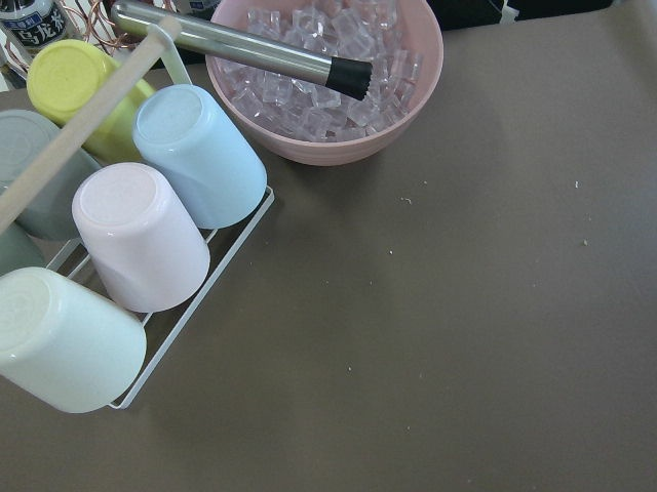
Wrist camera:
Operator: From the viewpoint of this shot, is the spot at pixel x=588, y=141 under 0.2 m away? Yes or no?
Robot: no
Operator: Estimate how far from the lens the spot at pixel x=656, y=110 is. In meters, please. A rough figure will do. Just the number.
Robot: 0.49
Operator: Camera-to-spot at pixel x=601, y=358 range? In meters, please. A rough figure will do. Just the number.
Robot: 0.41
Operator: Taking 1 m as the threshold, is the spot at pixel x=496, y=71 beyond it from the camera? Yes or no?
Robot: no
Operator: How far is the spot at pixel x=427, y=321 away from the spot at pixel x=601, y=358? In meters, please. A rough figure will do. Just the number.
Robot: 0.15
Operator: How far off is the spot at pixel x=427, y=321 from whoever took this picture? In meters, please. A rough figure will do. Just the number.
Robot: 0.42
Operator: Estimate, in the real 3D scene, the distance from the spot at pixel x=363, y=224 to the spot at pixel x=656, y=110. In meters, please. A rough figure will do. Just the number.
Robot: 0.33
